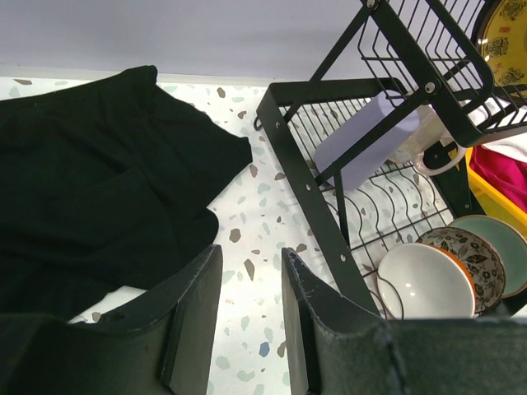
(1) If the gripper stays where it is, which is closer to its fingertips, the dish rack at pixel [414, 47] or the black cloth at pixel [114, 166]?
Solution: the dish rack
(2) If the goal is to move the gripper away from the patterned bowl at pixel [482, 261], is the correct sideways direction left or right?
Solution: left
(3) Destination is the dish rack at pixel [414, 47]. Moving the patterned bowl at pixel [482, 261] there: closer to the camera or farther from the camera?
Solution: closer
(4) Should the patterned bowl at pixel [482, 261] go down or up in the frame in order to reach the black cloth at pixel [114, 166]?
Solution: up
